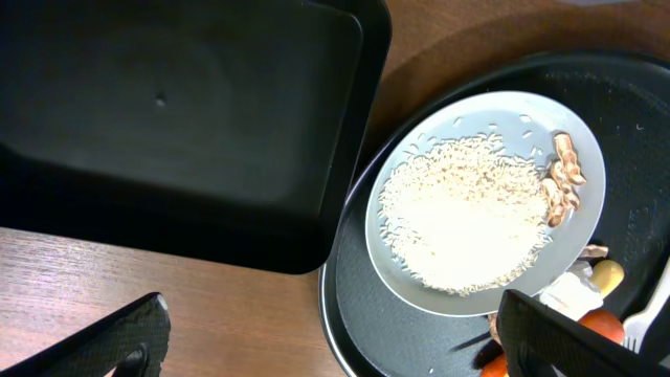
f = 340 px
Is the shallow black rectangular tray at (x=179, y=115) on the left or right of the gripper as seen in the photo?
Going by the photo, left.
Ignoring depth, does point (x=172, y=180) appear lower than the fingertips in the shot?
No.
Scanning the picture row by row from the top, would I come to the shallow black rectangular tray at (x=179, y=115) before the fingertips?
Yes.
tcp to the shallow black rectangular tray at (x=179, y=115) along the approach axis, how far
Around 16.3cm forward.
